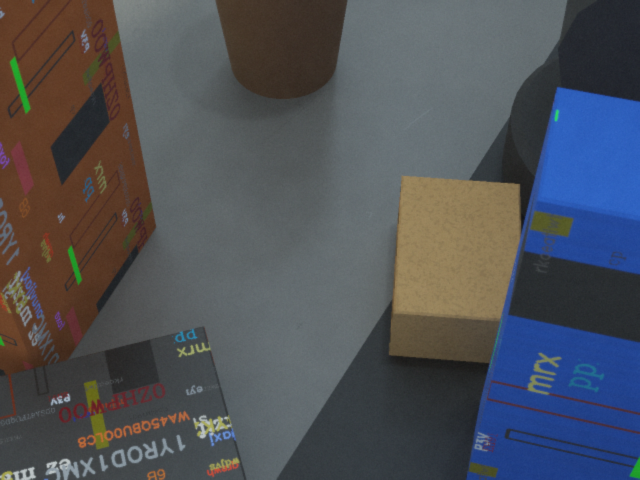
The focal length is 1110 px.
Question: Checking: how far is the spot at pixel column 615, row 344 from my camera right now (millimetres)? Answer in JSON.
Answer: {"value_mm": 308}

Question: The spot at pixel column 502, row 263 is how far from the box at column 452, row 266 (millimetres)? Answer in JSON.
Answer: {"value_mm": 19}

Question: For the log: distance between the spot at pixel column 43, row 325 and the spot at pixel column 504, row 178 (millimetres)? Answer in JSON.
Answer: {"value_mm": 208}

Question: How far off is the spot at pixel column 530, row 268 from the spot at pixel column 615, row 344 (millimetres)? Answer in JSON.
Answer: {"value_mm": 39}

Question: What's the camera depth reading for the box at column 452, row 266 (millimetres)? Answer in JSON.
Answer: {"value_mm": 427}

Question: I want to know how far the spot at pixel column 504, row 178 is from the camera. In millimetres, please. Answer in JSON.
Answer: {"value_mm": 489}

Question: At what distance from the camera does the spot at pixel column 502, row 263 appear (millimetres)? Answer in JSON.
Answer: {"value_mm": 428}

